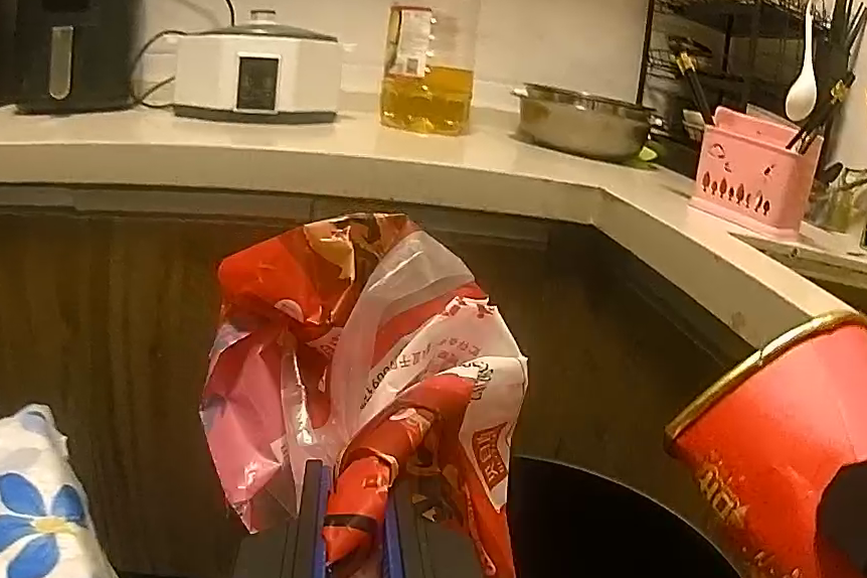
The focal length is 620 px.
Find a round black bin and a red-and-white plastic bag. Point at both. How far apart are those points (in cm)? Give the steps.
Round black bin: pixel (609, 556), depth ≈ 30.6 cm
Red-and-white plastic bag: pixel (362, 351), depth ≈ 13.1 cm
Gap in the image plane ≈ 18.1 cm
Depth gap = 30.6 - 13.1 = 17.5 cm
Distance = √(gap in the image plane² + depth gap²) = √(18.1² + 17.5²) = 25.2 cm
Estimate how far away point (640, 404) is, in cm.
61.1
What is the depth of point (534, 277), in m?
0.76
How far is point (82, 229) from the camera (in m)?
0.69
